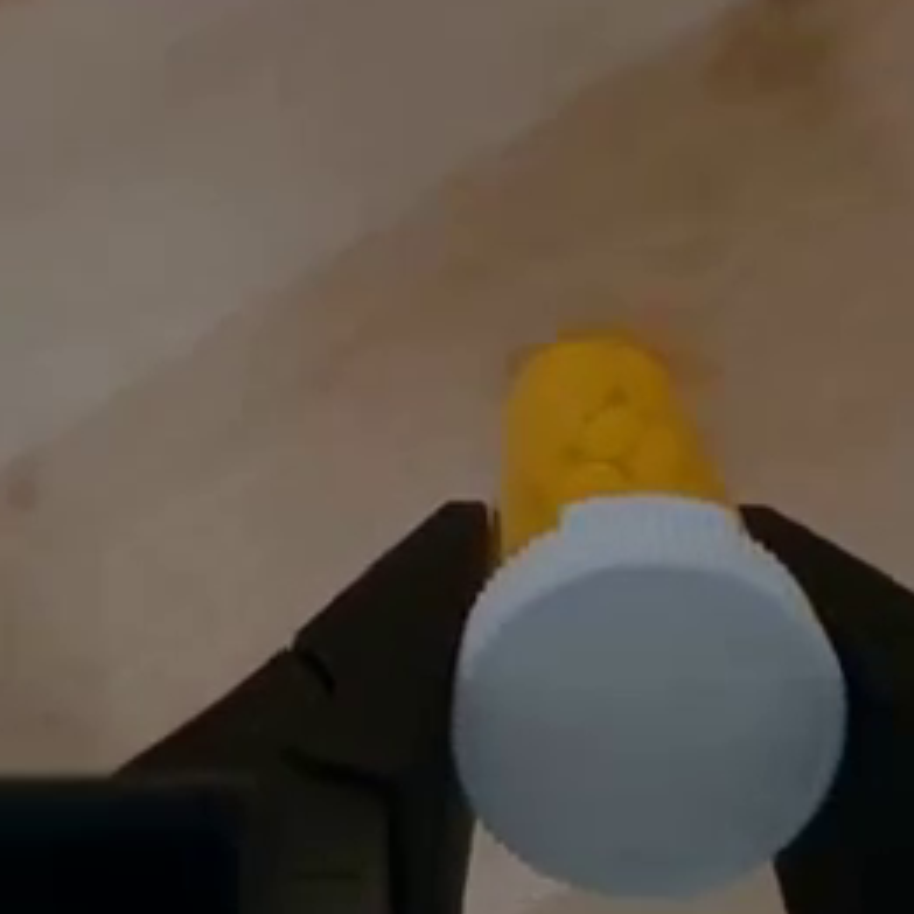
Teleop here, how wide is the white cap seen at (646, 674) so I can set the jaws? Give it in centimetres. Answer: My estimate is 2.6 cm.
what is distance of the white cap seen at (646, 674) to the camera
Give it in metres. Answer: I'd say 0.076 m.
